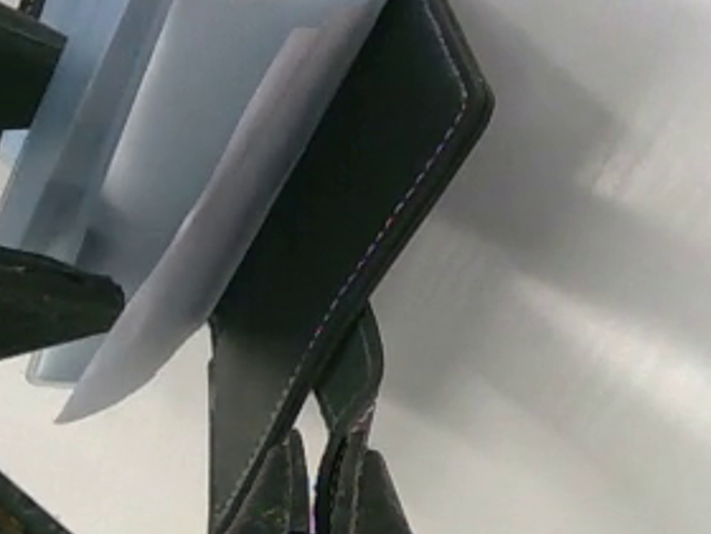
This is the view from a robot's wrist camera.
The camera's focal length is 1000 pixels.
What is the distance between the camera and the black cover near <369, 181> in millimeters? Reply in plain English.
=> The black cover near <369, 181> is at a depth of 174 mm.
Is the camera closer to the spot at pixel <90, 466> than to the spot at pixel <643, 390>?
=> no
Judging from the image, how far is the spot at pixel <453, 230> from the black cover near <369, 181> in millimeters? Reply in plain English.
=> The estimated distance from the black cover near <369, 181> to the spot at pixel <453, 230> is 49 mm.
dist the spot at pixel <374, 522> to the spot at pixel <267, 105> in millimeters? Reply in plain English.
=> Straight-line distance, the spot at pixel <374, 522> to the spot at pixel <267, 105>: 93 mm.
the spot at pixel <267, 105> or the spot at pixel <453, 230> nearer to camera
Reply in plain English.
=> Comparing how far the spot at pixel <267, 105> and the spot at pixel <453, 230> are from the camera, the nearer is the spot at pixel <267, 105>.
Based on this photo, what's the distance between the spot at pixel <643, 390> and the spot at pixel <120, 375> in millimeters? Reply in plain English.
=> The spot at pixel <643, 390> and the spot at pixel <120, 375> are 108 mm apart.
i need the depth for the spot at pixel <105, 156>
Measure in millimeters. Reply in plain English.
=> From the lens, the spot at pixel <105, 156> is about 183 mm away.
